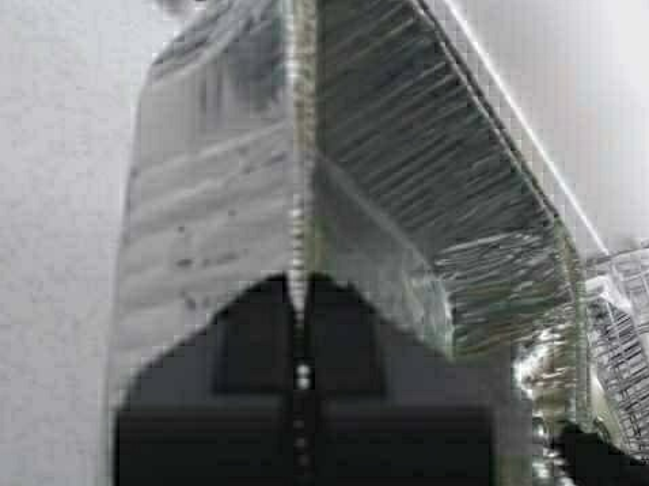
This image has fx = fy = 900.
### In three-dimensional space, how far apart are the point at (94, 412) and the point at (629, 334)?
Around 1372 millimetres, point to point.

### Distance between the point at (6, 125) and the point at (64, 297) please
They're about 64 millimetres apart.

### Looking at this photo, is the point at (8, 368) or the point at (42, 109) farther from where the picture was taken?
That's the point at (42, 109).

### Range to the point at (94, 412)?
Roughly 310 millimetres.

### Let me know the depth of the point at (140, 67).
The depth is 412 millimetres.

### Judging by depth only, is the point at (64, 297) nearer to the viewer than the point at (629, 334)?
yes

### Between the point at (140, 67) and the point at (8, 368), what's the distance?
I'd say 178 millimetres.

